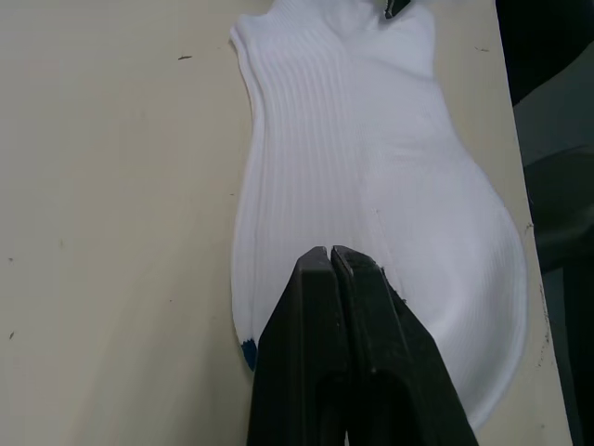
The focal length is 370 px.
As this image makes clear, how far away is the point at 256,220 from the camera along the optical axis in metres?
0.135

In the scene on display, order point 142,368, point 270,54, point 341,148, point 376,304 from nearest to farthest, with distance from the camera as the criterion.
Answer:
1. point 376,304
2. point 142,368
3. point 341,148
4. point 270,54

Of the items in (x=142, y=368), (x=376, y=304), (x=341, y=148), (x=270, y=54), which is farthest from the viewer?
(x=270, y=54)

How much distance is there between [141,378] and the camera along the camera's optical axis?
0.110 m

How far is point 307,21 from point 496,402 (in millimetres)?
201

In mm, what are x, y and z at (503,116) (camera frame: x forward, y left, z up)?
(166, -94, 47)

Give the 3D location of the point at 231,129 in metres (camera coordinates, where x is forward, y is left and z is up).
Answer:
(0.165, 0.029, 0.041)

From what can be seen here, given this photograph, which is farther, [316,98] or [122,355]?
[316,98]

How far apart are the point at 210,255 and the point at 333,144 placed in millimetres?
69

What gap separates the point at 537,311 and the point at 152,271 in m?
0.126

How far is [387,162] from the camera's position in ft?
0.467

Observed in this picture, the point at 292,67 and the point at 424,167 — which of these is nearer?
the point at 424,167

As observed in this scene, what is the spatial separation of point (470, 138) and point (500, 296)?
76 mm

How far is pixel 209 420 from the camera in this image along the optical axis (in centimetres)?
10.3

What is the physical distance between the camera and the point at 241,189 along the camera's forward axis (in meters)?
0.145

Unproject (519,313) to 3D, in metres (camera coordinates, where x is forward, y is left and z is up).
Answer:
(0.112, -0.069, -0.028)

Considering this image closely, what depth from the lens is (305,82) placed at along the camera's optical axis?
180 mm

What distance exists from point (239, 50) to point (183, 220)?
0.110 meters

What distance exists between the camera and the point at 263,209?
5.42 inches

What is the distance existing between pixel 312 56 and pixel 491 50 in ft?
0.312

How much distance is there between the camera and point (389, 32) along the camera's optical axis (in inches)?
7.76

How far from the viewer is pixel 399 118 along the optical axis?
0.528 ft

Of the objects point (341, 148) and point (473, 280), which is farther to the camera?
point (341, 148)
